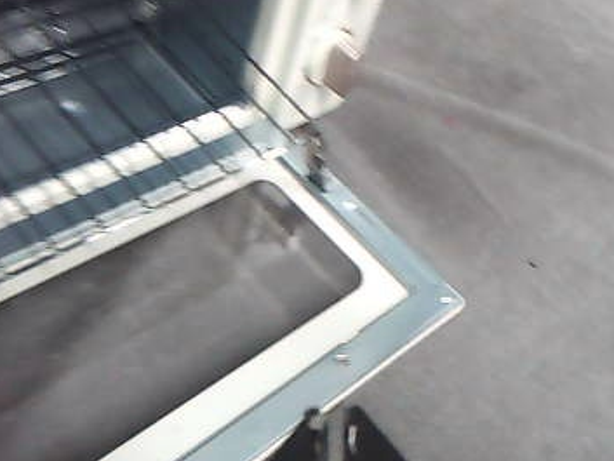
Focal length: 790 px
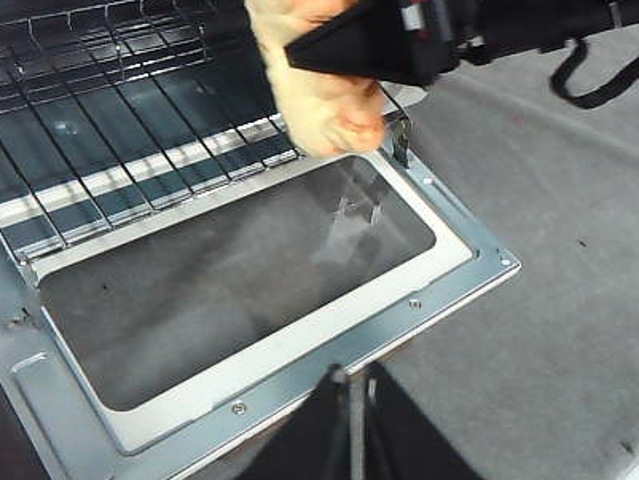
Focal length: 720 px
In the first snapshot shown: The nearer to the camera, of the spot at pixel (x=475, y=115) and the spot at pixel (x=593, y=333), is the spot at pixel (x=593, y=333).
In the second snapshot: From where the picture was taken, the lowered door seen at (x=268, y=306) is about 44.4 cm away.
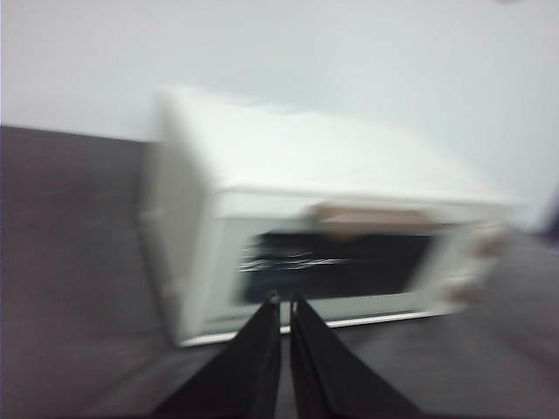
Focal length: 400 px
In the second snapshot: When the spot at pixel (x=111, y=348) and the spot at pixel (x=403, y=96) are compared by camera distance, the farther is the spot at pixel (x=403, y=96).
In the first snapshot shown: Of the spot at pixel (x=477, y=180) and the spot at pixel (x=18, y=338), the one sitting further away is the spot at pixel (x=477, y=180).
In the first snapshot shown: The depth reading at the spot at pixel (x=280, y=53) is 43.7 cm.
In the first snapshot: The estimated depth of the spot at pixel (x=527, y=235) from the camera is 53.6 cm.
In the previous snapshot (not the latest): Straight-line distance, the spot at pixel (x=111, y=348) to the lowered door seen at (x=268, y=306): 9.3 cm.
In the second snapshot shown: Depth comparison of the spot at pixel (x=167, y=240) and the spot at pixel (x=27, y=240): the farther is the spot at pixel (x=167, y=240).
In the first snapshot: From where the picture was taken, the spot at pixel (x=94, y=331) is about 40.6 cm away.
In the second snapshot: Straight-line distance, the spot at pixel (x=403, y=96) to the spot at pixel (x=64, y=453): 34.3 cm.
